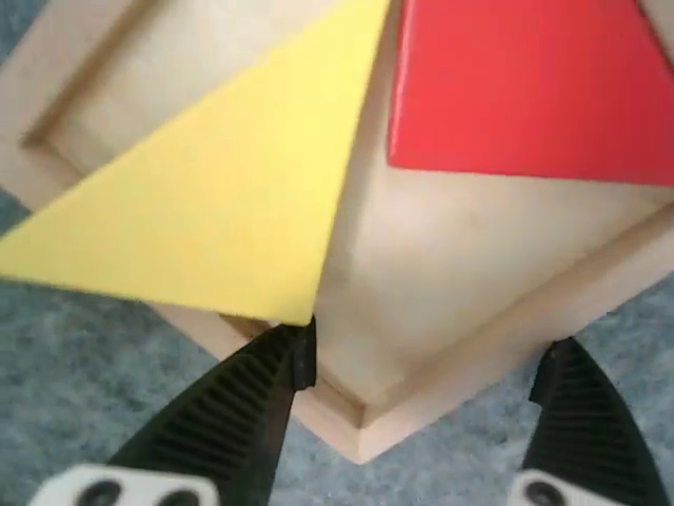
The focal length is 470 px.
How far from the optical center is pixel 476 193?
10.8cm

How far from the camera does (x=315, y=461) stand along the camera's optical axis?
0.147m

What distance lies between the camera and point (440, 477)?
15.0 centimetres

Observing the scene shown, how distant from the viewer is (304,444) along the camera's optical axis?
144 millimetres

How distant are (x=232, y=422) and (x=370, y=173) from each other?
5.8 cm

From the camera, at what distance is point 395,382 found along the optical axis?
0.433 feet

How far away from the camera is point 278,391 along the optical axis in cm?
10.2

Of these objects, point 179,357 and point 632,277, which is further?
point 179,357

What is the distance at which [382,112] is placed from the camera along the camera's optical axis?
10.0 centimetres

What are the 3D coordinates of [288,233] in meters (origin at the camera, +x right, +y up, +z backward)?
(-0.013, 0.004, -0.101)

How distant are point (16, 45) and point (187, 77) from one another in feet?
0.115

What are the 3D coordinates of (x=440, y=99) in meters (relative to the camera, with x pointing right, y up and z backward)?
(0.018, 0.030, -0.094)

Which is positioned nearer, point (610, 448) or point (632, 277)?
point (610, 448)

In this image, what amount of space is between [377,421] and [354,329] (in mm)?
27

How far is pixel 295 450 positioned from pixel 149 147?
0.328 feet

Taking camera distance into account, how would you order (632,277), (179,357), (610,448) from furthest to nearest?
(179,357) > (632,277) > (610,448)

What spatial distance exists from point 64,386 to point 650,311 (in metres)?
0.160

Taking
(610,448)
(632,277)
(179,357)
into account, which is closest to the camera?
(610,448)

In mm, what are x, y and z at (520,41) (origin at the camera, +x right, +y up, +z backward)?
(32, 40, -89)

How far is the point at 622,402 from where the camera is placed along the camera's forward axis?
0.309ft

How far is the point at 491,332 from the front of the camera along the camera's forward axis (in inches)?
4.76
